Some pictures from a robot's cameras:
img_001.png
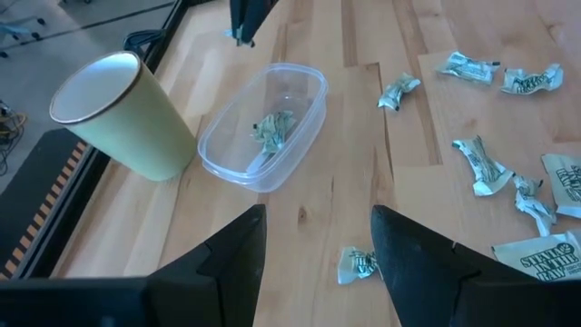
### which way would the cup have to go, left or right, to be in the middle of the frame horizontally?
Right

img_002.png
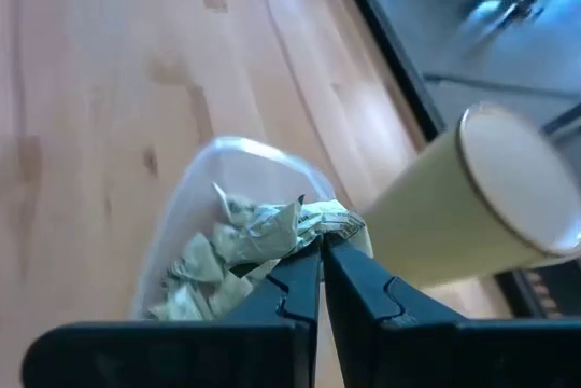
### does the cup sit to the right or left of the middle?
Right

